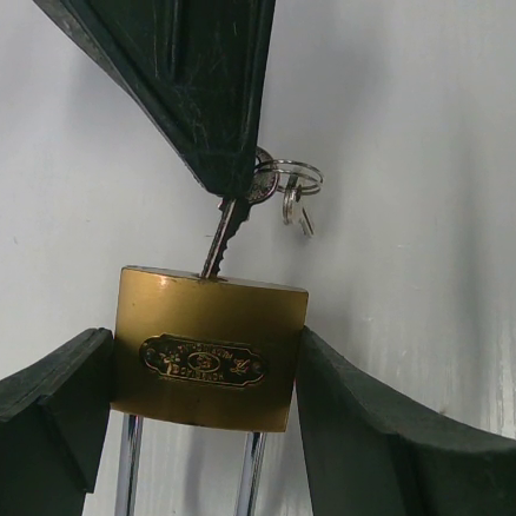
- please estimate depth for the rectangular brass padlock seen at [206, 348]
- 5.3 in
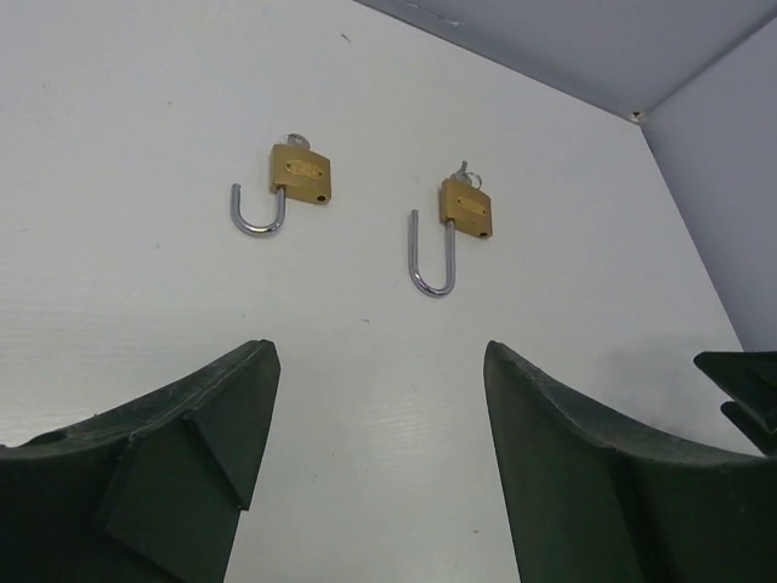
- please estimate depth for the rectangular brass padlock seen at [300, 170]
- 14.7 in
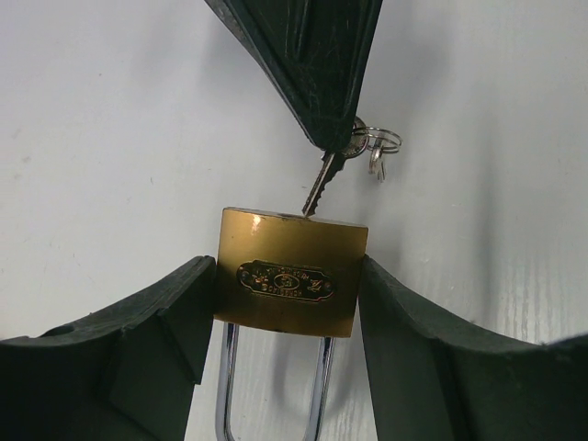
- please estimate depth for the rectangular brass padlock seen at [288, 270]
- 5.3 in
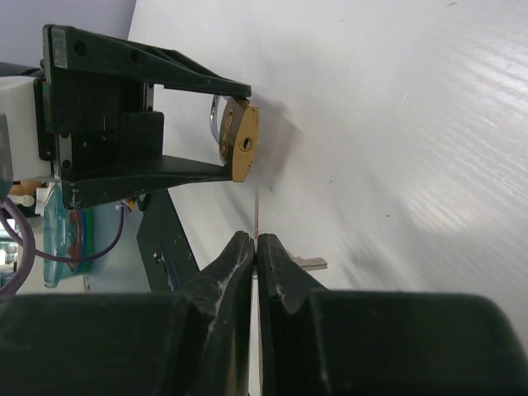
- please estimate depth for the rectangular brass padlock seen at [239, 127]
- 8.6 in
